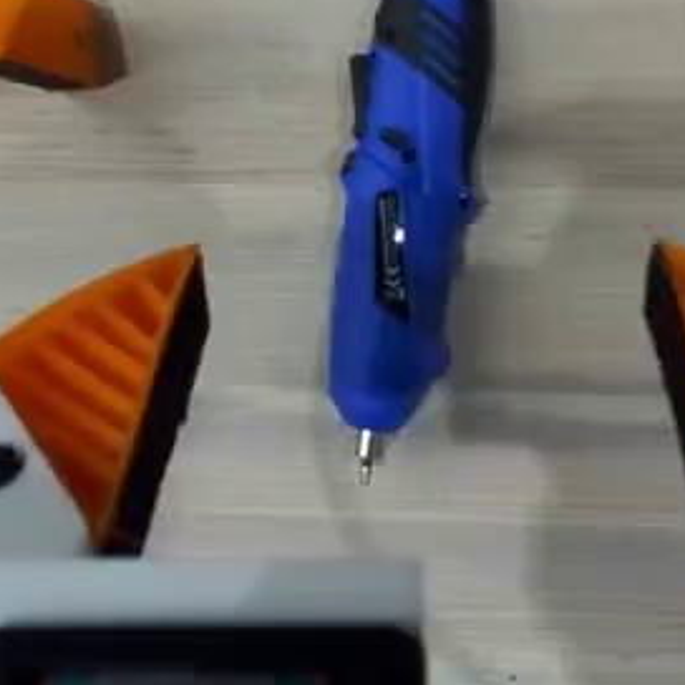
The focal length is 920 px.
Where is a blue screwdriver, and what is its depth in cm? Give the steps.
Pixel: (421, 74)
Edge pixels: (345, 197), (477, 210)
Span in the image = sqrt((477 - 345)^2 + (210 - 197)^2) = 133 px
True span ≈ 5.3 cm
Distance = focal length * true span / span in the image = 920 * 5.3 / 133 = 36.7 cm
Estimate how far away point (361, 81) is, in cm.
37.4
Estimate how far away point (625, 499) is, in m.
0.395
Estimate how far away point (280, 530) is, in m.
0.403
